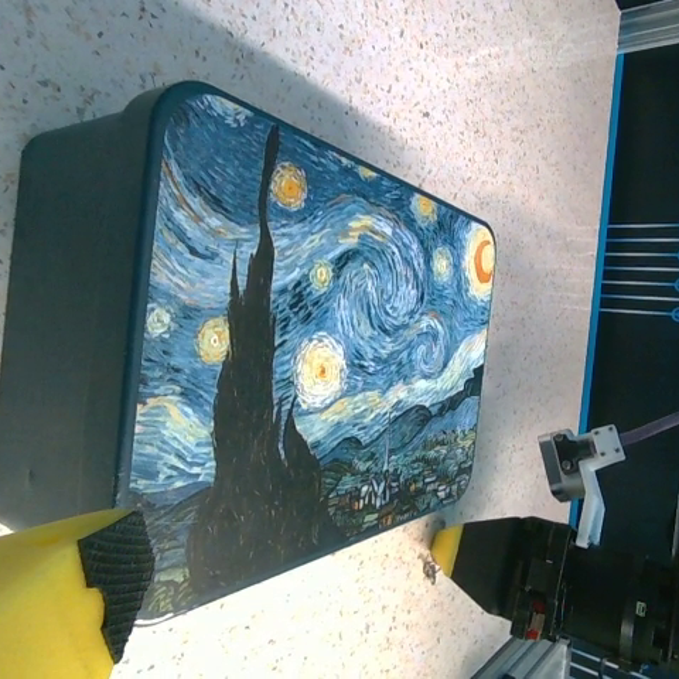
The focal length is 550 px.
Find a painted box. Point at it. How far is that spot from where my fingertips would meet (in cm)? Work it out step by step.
Where the fingertips would meet: at (416, 541), depth ≈ 9.3 cm
Painted box: at (310, 354), depth ≈ 16.4 cm
Forward = object depth - fingertip depth = 16.4 - 9.3 = 7.1 cm
Right of the fingertips ≈ -3.0 cm
Down from the fingertips ≈ -3.0 cm
Straight-line distance = √(forward² + right² + down²) = √(7.1² + (-3.0)² + (-3.0)²) = 8.3 cm
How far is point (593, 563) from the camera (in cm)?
32.2
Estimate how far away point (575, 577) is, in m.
0.321
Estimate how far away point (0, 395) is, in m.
0.160
